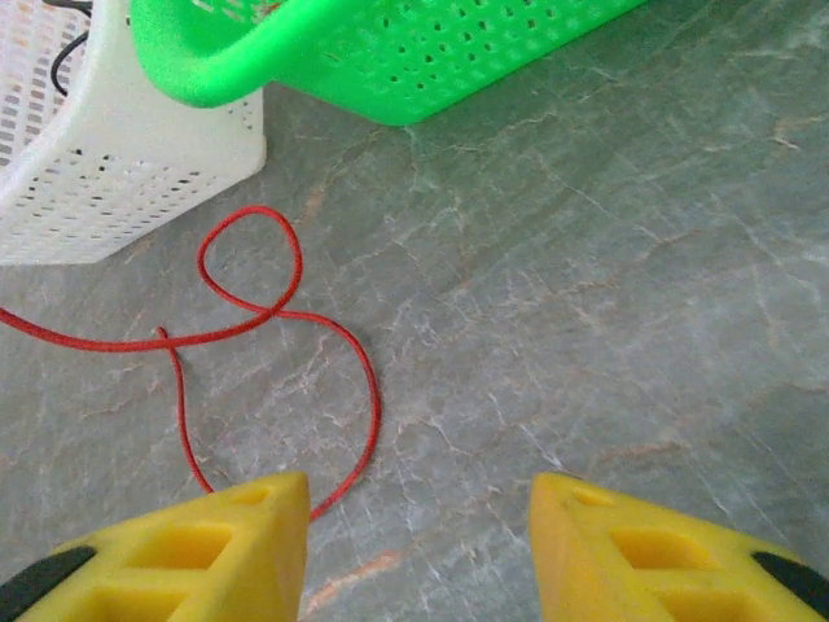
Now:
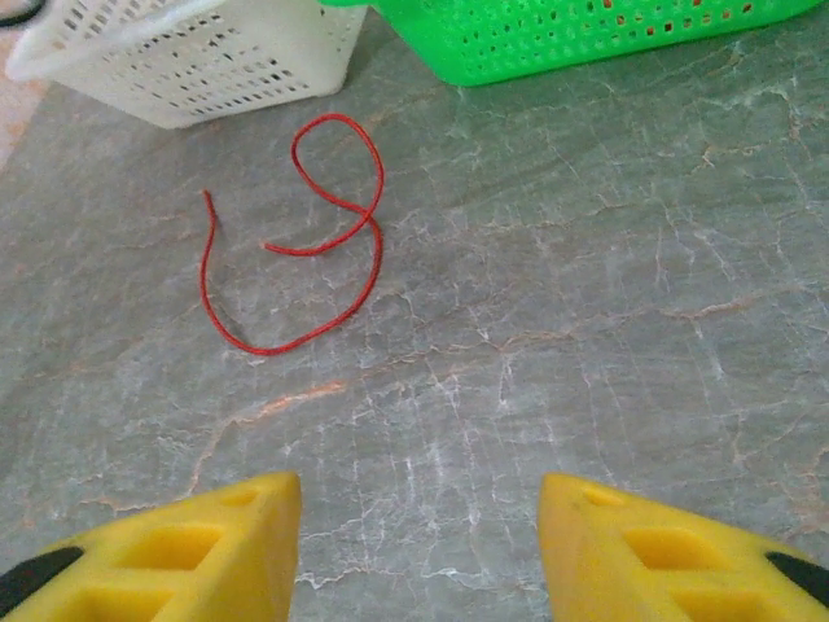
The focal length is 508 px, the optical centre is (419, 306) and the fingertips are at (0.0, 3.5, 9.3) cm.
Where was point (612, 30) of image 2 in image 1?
[587, 3]
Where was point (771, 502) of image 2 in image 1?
out of view
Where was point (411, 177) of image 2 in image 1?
[386, 258]
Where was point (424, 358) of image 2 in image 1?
[486, 505]
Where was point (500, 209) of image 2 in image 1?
[514, 277]
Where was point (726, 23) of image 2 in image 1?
out of view
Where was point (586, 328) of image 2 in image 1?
[693, 428]
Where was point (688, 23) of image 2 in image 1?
out of view
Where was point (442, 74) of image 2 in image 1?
[378, 117]
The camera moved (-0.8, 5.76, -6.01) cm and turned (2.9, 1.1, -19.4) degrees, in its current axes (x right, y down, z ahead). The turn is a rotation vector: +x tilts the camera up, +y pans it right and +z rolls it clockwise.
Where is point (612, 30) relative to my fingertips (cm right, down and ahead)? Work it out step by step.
Same point in image 1: (587, 3)
Lens distortion: small
With the camera's turn undone = (587, 3) rotated by (-2.9, -1.1, 19.4) degrees = (656, 107)
Parallax in y = 107 - 30 = 77 px
Pixels from centre = 107 - 306 = -199 px
Depth = (focal length * move down - pixels from centre * move ahead) / parallax = (508 * 5.76 - (-199) * (-6.01)) / 77 = (2926.08 - 1195.99) / 77 = 1730.09 / 77 = 22.5 cm
Right of the camera ~ 8.6 cm
Down from the camera ~ -12.4 cm
Offset = (right, down, depth) - fingertips = (8.6, -12.4, 22.5) - (0.0, 3.5, 9.3) = (8.6, -15.9, 13.2) cm
Between the fingers? no
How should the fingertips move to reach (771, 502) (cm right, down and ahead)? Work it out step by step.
Same point in image 1: out of view, so can't triangulate
Estimated depth ~ 15.6 cm
Right of the camera = (x - centre x) * depth / focal length = (771 - 419) * 15.6 / 508 = 10.8 cm
Down from the camera = (y - centre y) * depth / focal length = (502 - 306) * 15.6 / 508 = 6.0 cm
Offset = (right, down, depth) - fingertips = (10.8, 6.0, 15.6) - (0.0, 3.5, 9.3) = (10.8, 2.5, 6.3) cm
Between the fingers? no
